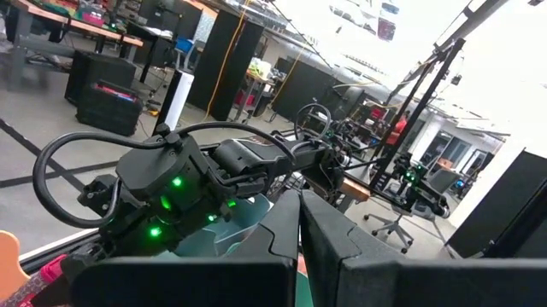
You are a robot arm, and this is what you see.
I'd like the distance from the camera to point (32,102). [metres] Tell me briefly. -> Somewhere near 2.65 m.
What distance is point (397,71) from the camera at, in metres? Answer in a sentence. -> That's 4.84 m.
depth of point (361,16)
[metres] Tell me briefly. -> 4.74 m from the camera.
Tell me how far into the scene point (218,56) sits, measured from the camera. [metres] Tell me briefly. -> Depth: 4.48 m.
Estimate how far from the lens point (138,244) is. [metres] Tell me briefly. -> Close to 0.29 m.
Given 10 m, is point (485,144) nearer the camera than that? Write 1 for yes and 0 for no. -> 1
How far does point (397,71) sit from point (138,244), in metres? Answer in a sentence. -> I get 5.33 m.
